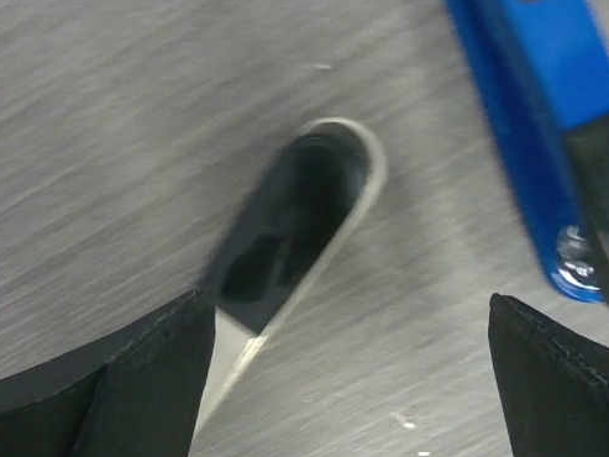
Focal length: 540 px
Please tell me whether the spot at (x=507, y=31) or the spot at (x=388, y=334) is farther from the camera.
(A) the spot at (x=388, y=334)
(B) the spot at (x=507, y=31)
(A) the spot at (x=388, y=334)
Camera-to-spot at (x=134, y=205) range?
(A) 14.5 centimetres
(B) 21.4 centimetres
(B) 21.4 centimetres
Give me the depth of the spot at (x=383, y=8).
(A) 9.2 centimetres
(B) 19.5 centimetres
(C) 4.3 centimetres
(B) 19.5 centimetres
